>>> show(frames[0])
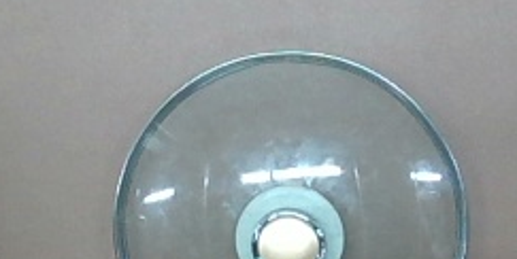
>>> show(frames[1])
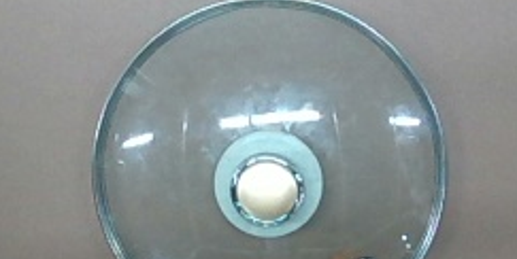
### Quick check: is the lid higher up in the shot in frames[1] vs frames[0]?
Yes

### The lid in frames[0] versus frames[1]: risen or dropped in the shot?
Dropped

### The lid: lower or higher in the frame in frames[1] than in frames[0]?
Higher

